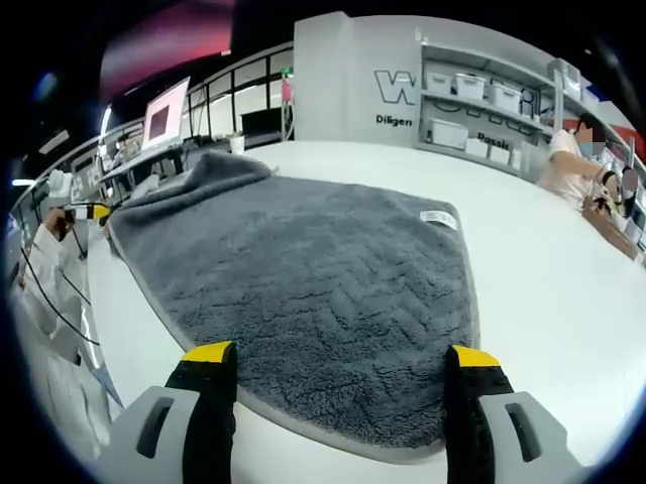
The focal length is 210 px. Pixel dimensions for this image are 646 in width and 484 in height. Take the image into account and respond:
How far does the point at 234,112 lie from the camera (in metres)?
3.819

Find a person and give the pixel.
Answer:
(570,150)

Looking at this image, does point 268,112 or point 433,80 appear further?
point 268,112

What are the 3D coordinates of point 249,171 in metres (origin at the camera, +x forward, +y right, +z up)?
(0.396, -0.171, 0.159)

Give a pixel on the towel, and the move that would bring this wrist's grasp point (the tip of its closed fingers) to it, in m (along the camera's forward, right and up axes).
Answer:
[323, 272], offset (0.047, -0.019, 0.036)

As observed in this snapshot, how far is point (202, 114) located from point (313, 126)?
12.271ft

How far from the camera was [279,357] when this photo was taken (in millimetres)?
111

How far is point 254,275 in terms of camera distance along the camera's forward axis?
171 mm

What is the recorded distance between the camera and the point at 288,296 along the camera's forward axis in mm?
152

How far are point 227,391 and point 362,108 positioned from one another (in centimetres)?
336.3

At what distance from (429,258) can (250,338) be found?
0.540ft

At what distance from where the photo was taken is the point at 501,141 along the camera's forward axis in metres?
2.000

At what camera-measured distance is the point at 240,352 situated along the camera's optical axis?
0.112 metres

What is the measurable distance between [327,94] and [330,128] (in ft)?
1.926

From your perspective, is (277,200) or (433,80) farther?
(433,80)

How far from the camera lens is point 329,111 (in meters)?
2.795

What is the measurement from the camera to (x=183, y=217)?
282mm

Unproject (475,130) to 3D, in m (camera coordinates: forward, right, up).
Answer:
(2.111, 1.984, 1.643)

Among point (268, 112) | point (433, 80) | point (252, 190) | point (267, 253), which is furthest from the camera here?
point (268, 112)
